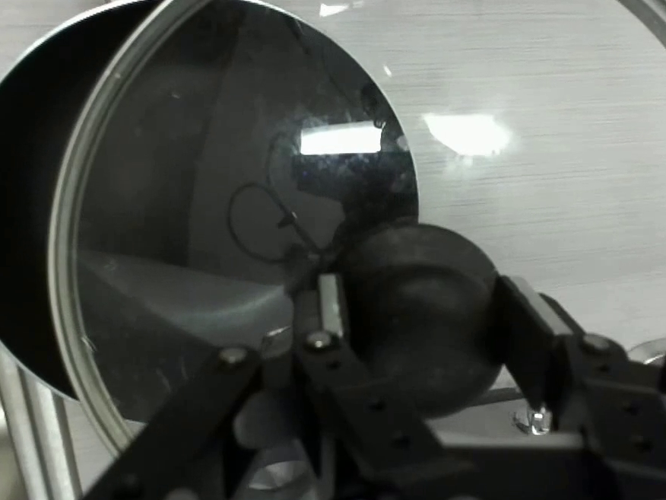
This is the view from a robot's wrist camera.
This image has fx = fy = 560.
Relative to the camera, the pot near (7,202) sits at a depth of 34 cm.
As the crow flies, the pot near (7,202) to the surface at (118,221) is 19 cm.
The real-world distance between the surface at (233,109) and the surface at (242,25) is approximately 3 cm.
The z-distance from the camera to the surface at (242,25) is 19 cm.
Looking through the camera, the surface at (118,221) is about 20 cm away.
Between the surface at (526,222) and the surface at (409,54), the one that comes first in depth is the surface at (409,54).
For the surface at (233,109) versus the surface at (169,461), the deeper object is the surface at (233,109).
